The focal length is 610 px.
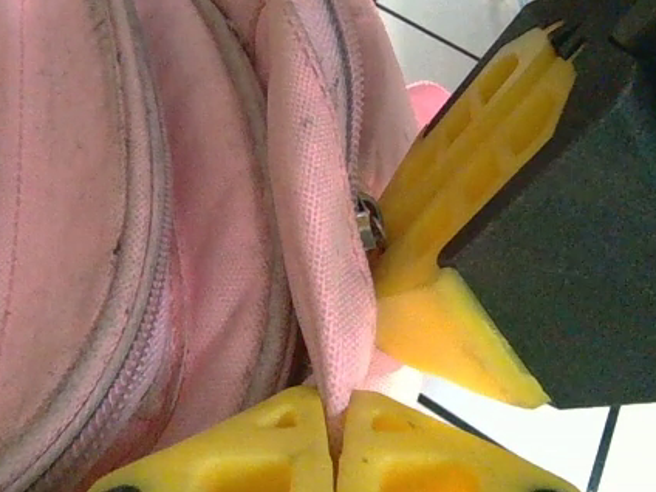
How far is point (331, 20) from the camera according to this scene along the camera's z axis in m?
0.112

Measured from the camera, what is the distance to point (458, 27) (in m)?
0.364

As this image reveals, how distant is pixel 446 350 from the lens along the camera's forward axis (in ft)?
0.364

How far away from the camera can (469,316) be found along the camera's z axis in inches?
3.95

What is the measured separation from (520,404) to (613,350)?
19mm

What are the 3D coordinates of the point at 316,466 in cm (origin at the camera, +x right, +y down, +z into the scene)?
(-0.1, 2.5, 7.0)

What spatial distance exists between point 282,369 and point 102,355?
0.030 meters

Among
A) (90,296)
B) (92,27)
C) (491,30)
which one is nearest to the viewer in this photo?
(90,296)

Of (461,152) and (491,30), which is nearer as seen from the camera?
(461,152)

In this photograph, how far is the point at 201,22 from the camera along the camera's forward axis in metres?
0.147

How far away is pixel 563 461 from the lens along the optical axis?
23.7 cm

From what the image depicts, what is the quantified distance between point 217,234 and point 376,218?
3.1cm

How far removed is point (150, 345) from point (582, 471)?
195mm

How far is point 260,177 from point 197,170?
1.5 centimetres

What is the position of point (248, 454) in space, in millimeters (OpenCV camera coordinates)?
(-9, 24, 74)

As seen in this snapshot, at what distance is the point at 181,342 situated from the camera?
111mm

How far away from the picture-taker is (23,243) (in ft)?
0.373

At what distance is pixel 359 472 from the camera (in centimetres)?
7.0

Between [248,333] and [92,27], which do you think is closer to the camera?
[248,333]

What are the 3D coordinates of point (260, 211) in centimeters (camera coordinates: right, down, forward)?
(-1.3, -0.7, 11.8)

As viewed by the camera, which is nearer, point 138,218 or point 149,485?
point 149,485

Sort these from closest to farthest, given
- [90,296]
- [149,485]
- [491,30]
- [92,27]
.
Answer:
[149,485] → [90,296] → [92,27] → [491,30]
